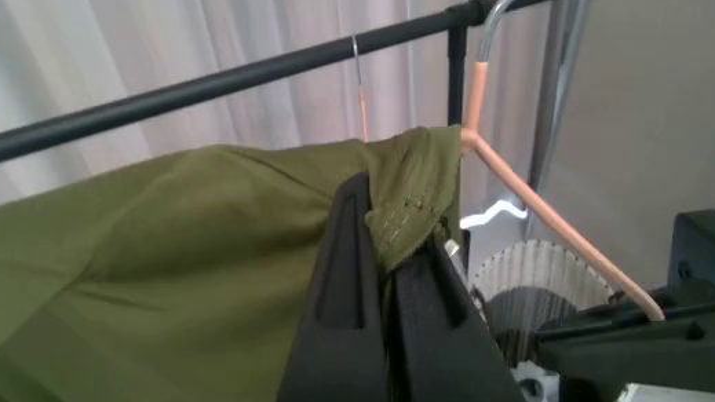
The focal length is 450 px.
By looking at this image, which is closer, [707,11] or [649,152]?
[707,11]

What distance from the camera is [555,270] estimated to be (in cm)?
119.6

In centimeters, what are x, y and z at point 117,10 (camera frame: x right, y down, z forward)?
(-44.3, -35.3, 79.4)

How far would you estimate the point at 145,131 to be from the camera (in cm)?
99.2

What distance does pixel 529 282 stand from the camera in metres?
1.231

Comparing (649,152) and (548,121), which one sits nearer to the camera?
(649,152)

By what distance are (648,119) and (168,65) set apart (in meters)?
1.323

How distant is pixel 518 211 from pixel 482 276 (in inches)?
34.82

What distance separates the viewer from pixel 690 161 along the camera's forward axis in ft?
4.204

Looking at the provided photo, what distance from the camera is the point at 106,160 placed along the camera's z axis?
981mm

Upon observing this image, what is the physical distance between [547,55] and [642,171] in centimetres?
48.1

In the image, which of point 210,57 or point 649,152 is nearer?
point 210,57

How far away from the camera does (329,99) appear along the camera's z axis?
119.3cm

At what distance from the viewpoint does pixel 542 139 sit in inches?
67.50

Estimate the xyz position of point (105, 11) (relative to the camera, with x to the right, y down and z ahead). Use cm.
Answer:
(-46.1, -34.7, 78.4)

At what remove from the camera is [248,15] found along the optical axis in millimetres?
941

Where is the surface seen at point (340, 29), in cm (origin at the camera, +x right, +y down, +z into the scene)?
(-4.2, -41.9, 108.6)

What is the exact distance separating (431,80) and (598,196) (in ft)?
2.422

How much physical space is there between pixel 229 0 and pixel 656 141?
49.23 inches

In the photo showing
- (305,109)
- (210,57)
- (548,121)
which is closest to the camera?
(210,57)

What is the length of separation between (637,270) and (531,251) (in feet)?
1.941

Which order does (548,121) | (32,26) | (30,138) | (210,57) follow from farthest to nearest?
1. (548,121)
2. (210,57)
3. (32,26)
4. (30,138)

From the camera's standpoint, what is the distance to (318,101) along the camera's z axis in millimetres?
1177
